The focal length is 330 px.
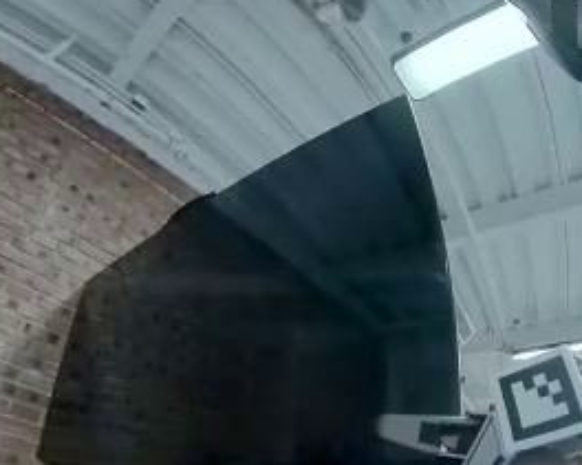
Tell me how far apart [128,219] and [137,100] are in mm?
635

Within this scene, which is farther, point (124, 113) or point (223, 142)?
point (223, 142)

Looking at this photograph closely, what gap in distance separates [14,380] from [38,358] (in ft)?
0.392

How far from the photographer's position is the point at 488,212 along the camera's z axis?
2156 millimetres

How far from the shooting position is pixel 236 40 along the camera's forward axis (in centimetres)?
161.1

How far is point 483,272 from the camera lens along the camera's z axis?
2.633 meters

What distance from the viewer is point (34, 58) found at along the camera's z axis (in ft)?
3.933

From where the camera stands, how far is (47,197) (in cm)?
117.6

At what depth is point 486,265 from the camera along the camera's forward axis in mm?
2546

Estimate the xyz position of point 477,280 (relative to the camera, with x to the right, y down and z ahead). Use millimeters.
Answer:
(1582, 332, 2740)

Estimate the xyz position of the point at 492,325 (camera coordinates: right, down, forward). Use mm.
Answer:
(2105, 822, 3203)

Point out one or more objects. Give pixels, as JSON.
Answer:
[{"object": "screen", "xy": [265, 331]}]

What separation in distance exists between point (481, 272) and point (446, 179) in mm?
1026

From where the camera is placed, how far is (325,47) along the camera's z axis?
1620mm

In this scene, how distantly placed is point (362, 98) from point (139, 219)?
4.182ft

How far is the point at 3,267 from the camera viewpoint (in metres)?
0.928

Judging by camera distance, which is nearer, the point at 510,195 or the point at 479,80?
the point at 479,80

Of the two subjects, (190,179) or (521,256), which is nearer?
(190,179)
